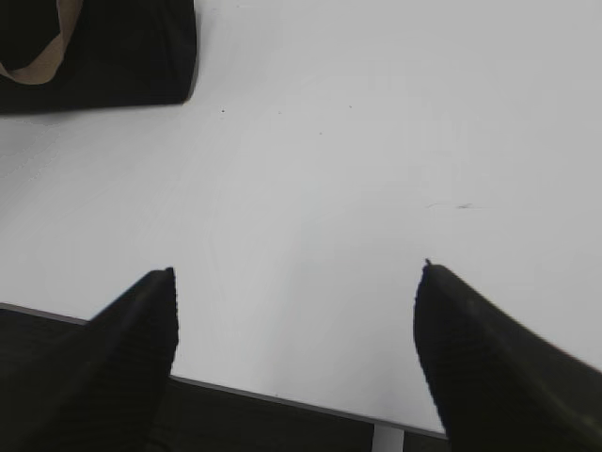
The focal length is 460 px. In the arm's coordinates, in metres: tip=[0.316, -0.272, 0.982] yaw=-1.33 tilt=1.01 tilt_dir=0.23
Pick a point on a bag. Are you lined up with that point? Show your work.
Bag: pixel (114, 48)
Spot straight below the gripper: (289, 431)
Gap right in the picture ≈ -0.149 m
Gap up in the picture ≈ 0.294 m
Picture right, in the arm's axes = (cos(yaw), sin(yaw)) = (cos(-1.33), sin(-1.33)) = (0.238, -0.971)
Picture up, in the arm's axes = (-sin(yaw), cos(yaw)) = (0.971, 0.238)
Move = gap right · picture right + gap up · picture up = -0.149 · (0.238, -0.971) + 0.294 · (0.971, 0.238) = (0.250, 0.215) m
Target = tip + move = (0.316, -0.272) + (0.250, 0.215) = (0.566, -0.057) m
Distance to move = √(0.250² + 0.215²) = 0.330 m
Lined up (within 0.02 m)? 0.330 ≥ 0.02, so no
